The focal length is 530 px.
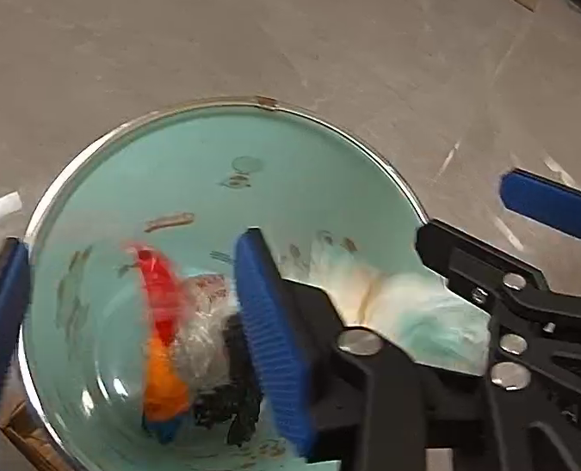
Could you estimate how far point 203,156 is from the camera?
1.020 feet

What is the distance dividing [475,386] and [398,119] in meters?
0.857

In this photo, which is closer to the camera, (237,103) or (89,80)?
(237,103)

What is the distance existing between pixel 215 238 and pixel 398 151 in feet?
1.776

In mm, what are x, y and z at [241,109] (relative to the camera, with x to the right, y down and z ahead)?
(-26, -68, 283)

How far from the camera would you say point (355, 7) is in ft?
3.411

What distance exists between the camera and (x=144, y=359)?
1.208 ft

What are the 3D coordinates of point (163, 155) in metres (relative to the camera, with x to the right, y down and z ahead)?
(-0.070, -0.044, 0.285)

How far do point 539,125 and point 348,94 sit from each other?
42.9 cm

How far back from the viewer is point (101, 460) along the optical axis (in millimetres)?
219

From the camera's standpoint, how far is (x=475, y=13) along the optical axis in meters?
1.146

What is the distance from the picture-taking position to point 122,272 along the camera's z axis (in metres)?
0.374

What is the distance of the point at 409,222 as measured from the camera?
296 millimetres

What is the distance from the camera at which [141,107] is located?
78.8 cm

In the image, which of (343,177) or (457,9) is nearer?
(343,177)

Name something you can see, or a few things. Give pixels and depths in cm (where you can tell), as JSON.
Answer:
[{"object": "white plastic bag", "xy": [392, 308]}, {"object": "orange-red wrapper", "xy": [164, 339]}, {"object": "teal bin", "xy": [219, 153], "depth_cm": 31.3}]

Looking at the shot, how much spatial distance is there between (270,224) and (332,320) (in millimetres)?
291

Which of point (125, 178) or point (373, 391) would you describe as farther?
point (125, 178)
